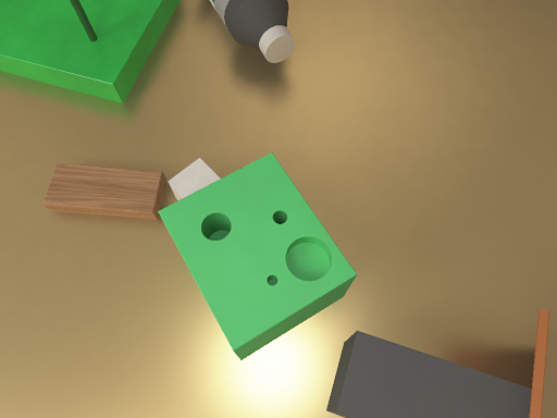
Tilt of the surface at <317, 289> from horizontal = 0°
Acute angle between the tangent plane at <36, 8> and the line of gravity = 90°
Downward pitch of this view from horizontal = 66°
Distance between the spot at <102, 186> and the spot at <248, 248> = 6 inches
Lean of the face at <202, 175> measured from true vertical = 90°
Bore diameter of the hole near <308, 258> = 1 inch
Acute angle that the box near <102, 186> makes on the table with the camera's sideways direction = 5°
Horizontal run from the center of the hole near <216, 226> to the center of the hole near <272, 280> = 2 inches
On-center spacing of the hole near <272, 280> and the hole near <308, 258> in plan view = 1 inch
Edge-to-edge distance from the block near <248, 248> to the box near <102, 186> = 1 inch
